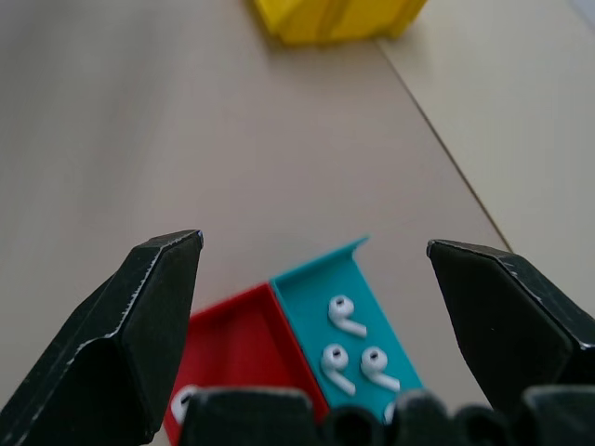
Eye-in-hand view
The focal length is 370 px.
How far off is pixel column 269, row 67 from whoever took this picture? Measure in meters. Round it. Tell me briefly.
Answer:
0.29 m from the camera.
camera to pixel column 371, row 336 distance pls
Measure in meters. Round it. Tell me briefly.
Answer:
Estimated at 0.21 m.
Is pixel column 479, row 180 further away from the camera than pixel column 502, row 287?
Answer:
Yep.
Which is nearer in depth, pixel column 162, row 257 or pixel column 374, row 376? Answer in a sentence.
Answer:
Pixel column 162, row 257 is the nearer one.
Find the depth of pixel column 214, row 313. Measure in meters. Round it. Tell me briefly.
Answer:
Around 0.19 m.
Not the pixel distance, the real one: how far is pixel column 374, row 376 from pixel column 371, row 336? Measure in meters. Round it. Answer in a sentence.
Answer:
I get 0.02 m.
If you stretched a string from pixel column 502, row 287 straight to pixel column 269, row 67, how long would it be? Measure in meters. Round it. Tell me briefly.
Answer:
Around 0.26 m.
